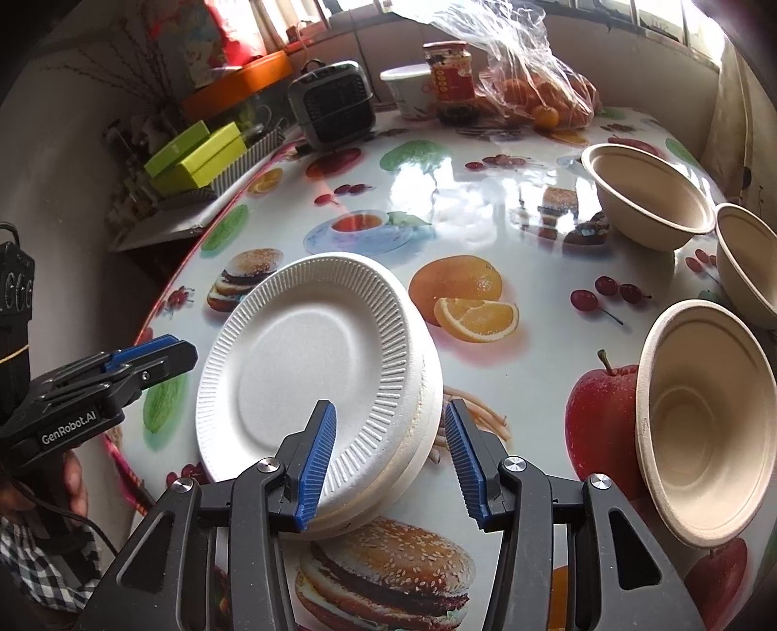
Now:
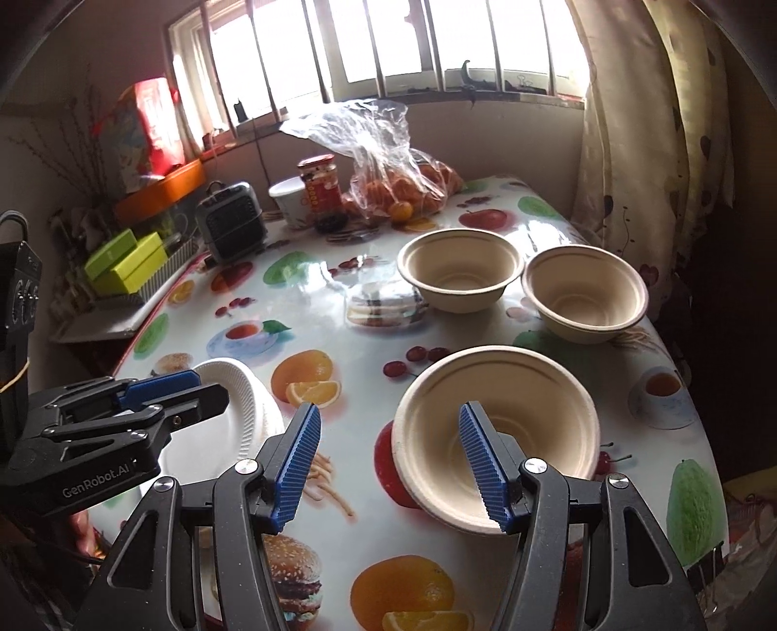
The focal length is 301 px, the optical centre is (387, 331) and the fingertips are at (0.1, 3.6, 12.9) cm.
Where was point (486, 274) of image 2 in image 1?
[664, 211]
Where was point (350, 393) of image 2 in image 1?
[530, 324]
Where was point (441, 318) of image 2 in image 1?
[624, 247]
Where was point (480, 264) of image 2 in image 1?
[657, 197]
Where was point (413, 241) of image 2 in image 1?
[593, 148]
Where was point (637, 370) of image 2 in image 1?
out of view
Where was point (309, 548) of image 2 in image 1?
[461, 550]
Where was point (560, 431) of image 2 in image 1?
[744, 424]
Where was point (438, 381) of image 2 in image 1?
[665, 336]
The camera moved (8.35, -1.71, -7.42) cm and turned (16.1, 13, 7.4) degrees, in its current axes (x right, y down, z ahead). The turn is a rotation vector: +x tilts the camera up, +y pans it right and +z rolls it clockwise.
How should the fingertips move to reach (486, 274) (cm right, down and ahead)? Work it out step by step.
In image 1: (664, 211)
Lens distortion: too large to triangulate
Depth by eye ≈ 32.8 cm
Right of the camera ≈ 11.4 cm
Down from the camera ≈ -6.5 cm
Offset = (right, down, depth) - fingertips = (11.4, -6.5, 32.8) - (0.1, 3.6, 12.9) = (11.3, -10.1, 19.9) cm
Between the fingers? no
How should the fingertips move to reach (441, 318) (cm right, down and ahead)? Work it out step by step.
In image 1: (624, 247)
Lens distortion: too large to triangulate
Depth by eye ≈ 30.8 cm
Right of the camera = (x - centre x) × depth / focal length = (441 - 387) × 30.8 / 301 = 5.5 cm
Down from the camera = (y - centre y) × depth / focal length = (318 - 331) × 30.8 / 301 = -1.3 cm
Offset = (right, down, depth) - fingertips = (5.5, -1.3, 30.8) - (0.1, 3.6, 12.9) = (5.4, -4.9, 17.9) cm
Between the fingers? no
